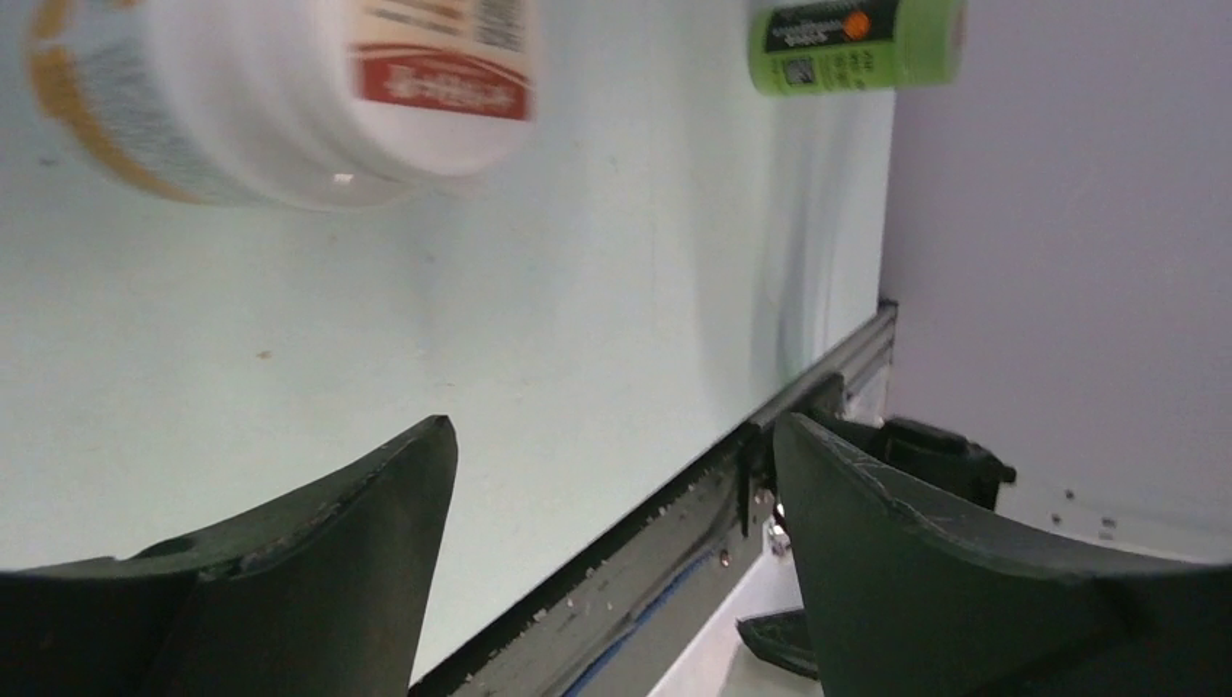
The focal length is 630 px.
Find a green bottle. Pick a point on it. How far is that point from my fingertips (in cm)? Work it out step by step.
Where the fingertips would meet: at (613, 429), depth ≈ 14.9 cm
Green bottle: at (836, 44), depth ≈ 33.5 cm
Ahead = object depth - fingertip depth = 33.5 - 14.9 = 18.6 cm
Right of the fingertips ≈ 11.8 cm
Down from the fingertips ≈ -18.3 cm
Total distance = √(ahead² + right² + down²) = √(18.6² + 11.8² + (-18.3)²) = 28.6 cm
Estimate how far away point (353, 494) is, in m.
0.095
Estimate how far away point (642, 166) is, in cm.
30.1
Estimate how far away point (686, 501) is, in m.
0.393
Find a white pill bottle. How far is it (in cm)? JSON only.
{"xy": [314, 105], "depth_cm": 7.7}
